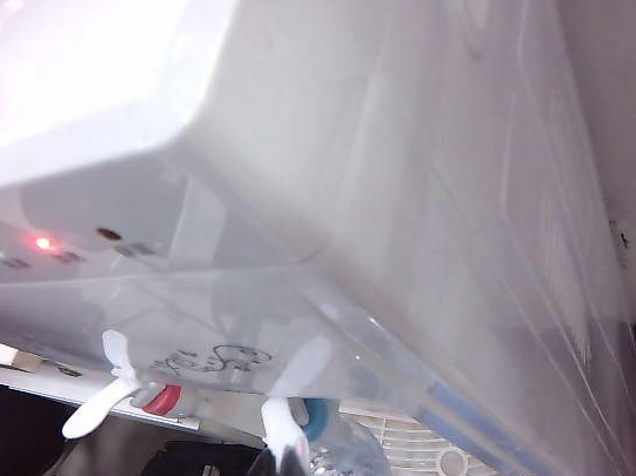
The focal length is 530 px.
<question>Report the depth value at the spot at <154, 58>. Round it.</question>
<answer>0.08 meters</answer>
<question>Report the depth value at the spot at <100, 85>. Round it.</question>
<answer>0.09 meters</answer>
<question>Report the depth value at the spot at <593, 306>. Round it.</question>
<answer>0.44 meters</answer>
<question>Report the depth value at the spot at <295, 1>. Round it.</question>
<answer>0.10 meters</answer>
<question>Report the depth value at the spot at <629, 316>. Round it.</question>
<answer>0.74 meters</answer>
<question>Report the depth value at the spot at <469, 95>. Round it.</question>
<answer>0.19 meters</answer>
